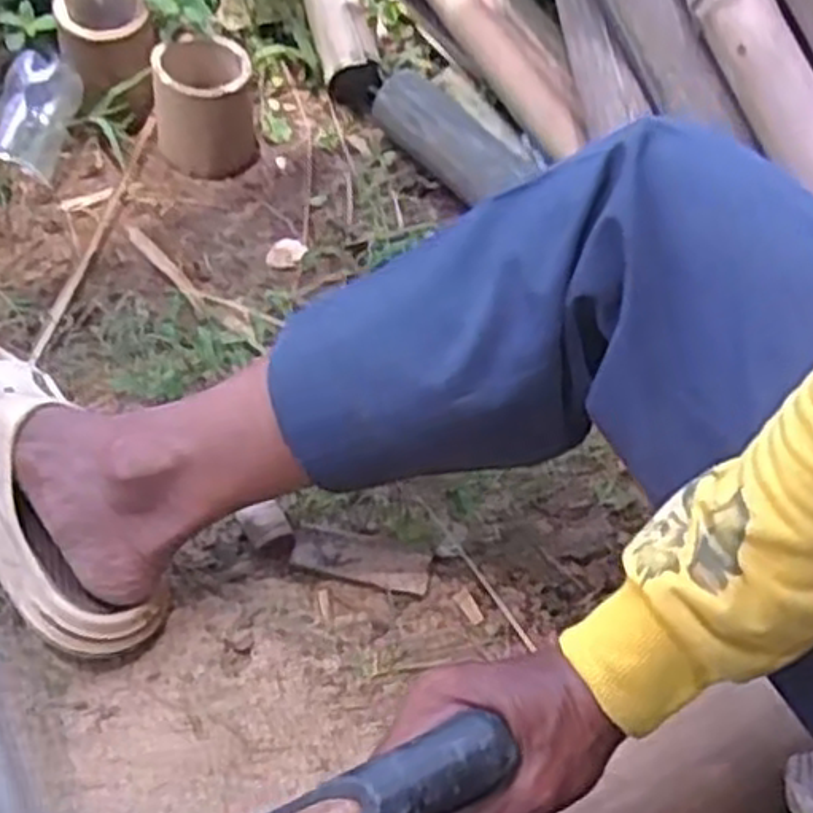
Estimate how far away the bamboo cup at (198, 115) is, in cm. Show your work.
Opposite edges: (204, 34), (204, 179)
Real size ≈ 13.2 cm
Size in the image = 179 - 34 = 145 px
Focal length ≈ 1040 px
Distance = focal length × real size / size in the image = 1040 × 13.2 / 145 = 94.7 cm
